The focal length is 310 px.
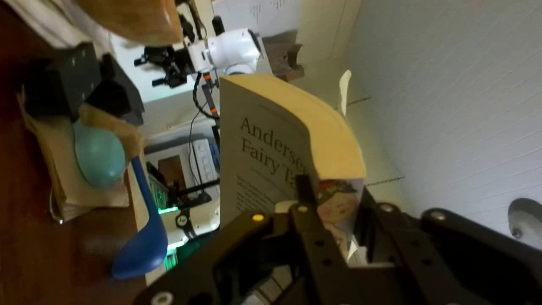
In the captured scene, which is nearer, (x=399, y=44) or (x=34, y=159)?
(x=34, y=159)

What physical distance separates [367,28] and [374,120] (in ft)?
2.883

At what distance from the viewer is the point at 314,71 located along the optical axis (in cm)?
328.6

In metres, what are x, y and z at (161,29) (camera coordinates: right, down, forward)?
(-0.150, -0.168, 0.418)

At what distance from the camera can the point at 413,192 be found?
2799mm

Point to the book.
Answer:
[283, 148]

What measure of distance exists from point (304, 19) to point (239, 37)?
2270 millimetres

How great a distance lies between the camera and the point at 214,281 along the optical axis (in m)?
0.090

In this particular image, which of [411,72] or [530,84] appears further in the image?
[411,72]

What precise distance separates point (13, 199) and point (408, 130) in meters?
2.779

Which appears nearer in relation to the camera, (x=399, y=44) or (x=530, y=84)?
(x=530, y=84)

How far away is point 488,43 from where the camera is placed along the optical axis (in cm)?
178.2

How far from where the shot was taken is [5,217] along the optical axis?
0.792 feet

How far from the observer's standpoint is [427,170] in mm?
2556

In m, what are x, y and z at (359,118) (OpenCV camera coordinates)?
(0.872, -0.369, 3.162)

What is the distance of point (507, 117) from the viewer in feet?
5.819

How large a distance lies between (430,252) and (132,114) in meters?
0.445

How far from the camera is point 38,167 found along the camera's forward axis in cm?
28.9
